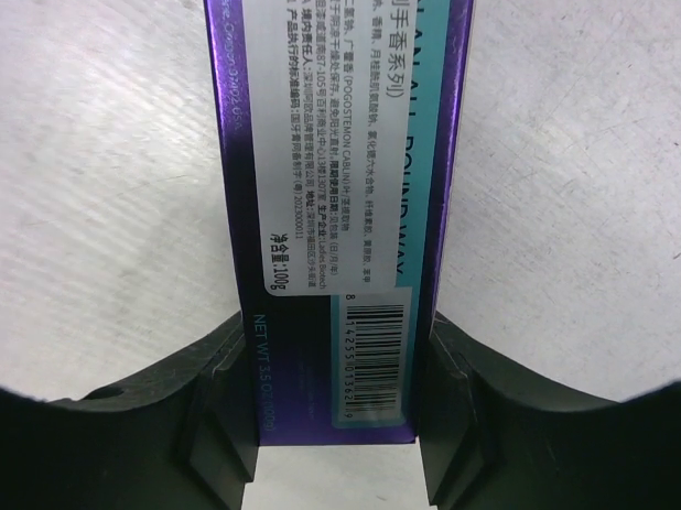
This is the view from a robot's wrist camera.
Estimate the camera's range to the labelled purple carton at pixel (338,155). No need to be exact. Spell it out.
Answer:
Nine centimetres
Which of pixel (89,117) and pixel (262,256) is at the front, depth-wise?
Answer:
Pixel (262,256)
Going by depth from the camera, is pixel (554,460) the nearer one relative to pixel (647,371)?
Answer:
Yes
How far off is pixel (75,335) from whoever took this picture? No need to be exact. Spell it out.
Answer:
Seventeen centimetres
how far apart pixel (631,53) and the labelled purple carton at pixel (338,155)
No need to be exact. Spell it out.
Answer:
Eleven centimetres
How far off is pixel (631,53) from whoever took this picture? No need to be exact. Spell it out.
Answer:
Thirteen centimetres
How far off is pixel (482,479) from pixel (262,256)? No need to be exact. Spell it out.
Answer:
Six centimetres
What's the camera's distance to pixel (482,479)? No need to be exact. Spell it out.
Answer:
Eight centimetres
